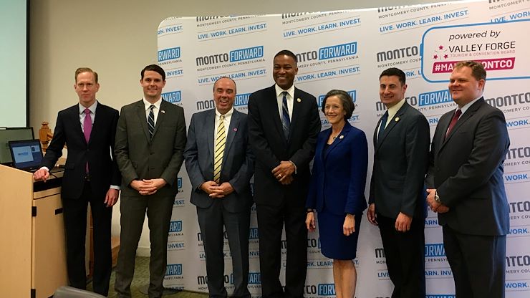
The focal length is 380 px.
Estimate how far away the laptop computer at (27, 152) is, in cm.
308.6
